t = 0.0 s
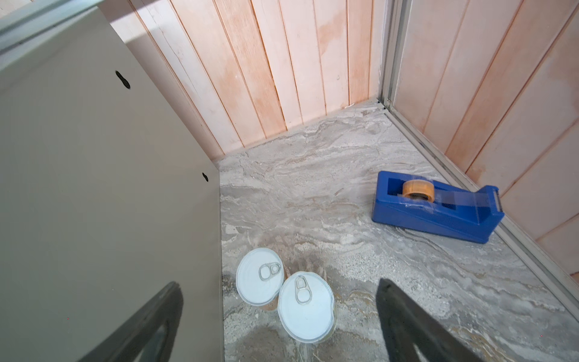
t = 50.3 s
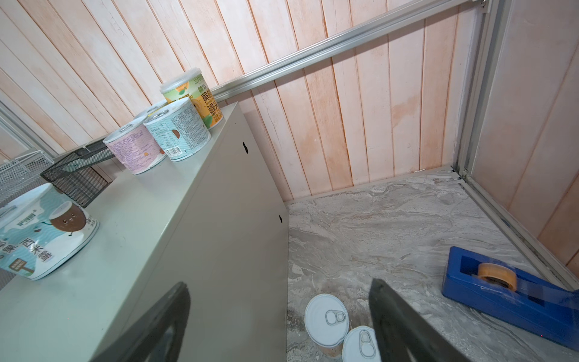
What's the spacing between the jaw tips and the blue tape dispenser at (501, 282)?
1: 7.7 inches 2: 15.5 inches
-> 2
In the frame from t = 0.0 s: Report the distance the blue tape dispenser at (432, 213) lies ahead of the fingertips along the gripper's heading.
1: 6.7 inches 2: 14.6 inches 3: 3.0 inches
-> 1
